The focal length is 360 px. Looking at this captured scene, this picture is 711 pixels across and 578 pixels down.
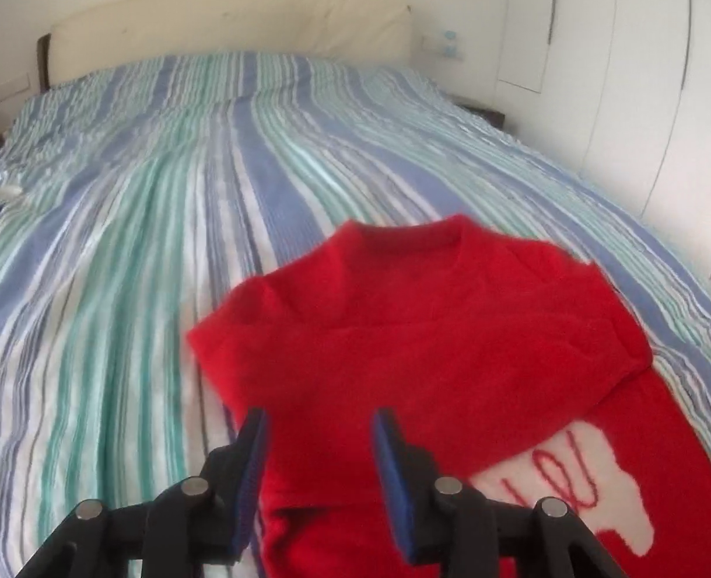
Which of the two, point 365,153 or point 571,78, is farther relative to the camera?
point 571,78

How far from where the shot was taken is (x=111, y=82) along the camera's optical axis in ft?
3.019

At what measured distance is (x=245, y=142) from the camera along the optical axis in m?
0.610

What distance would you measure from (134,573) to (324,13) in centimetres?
166.4

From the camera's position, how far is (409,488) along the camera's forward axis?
0.075 metres

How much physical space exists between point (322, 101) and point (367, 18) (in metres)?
0.650

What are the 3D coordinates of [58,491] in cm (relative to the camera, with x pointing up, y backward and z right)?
(-10.4, -11.8, -15.5)

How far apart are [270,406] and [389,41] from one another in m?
1.615

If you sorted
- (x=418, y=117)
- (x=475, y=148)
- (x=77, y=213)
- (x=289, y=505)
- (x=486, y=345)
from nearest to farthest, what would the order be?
(x=289, y=505), (x=486, y=345), (x=77, y=213), (x=475, y=148), (x=418, y=117)

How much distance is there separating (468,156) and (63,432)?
71.6 centimetres

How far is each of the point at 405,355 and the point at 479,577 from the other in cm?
18.5

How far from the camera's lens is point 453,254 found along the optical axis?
13.02 inches

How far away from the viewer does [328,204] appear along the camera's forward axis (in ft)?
1.277

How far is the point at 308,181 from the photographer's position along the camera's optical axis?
442 mm

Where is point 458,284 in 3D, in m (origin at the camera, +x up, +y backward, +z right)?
(0.005, -0.300, 0.088)

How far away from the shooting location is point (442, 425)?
0.631 feet

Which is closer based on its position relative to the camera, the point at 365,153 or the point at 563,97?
the point at 365,153

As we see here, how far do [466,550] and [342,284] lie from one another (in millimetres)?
226

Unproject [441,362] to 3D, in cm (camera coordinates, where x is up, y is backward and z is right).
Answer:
(-4.7, -22.6, 5.7)

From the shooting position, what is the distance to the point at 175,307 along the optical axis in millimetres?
241

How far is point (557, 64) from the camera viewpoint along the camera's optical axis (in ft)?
4.106

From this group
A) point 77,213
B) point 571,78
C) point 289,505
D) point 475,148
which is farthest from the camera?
point 571,78

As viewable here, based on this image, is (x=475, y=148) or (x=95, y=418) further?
(x=475, y=148)
